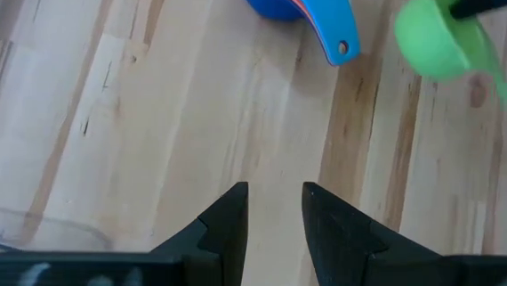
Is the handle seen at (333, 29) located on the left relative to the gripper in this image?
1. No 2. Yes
1

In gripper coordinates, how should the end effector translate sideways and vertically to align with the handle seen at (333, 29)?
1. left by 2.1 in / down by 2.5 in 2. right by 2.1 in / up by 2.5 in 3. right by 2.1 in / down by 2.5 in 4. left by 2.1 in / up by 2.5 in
2

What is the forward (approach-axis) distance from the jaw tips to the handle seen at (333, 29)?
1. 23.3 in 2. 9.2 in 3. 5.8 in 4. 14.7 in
3

